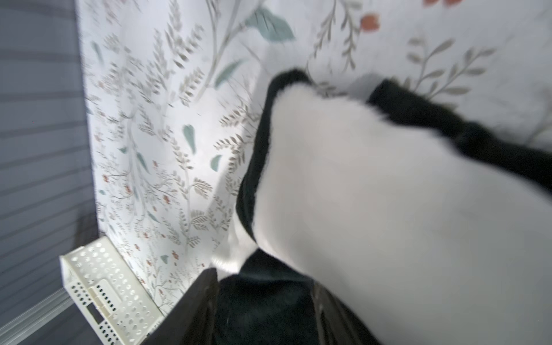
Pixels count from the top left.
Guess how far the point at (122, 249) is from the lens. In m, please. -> The point at (122, 249) sits about 0.476m away.
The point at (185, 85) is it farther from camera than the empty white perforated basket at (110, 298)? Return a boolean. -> false
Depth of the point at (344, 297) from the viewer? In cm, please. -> I'd say 8.8cm.
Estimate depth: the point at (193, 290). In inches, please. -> I'd say 3.0in.
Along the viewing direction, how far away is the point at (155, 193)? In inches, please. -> Roughly 11.7in.
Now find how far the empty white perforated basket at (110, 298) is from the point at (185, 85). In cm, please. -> About 50.5cm.
